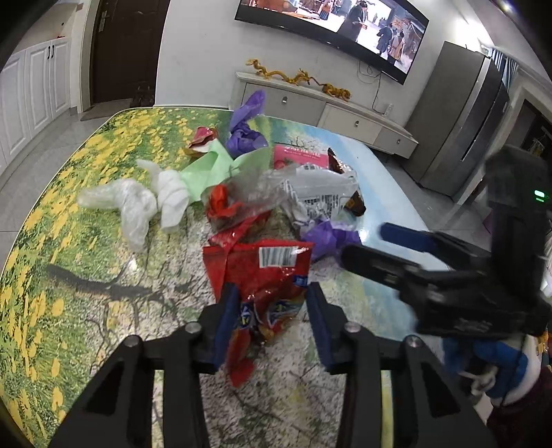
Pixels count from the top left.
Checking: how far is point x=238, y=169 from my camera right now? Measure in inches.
Estimated at 7.7in.
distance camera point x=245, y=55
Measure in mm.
1108mm.
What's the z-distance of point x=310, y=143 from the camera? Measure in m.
The camera is 0.364m from point x=310, y=143.
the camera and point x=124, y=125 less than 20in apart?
yes
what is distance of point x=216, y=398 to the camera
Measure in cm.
Roughly 9.6cm from the viewpoint.
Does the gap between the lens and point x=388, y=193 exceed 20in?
no
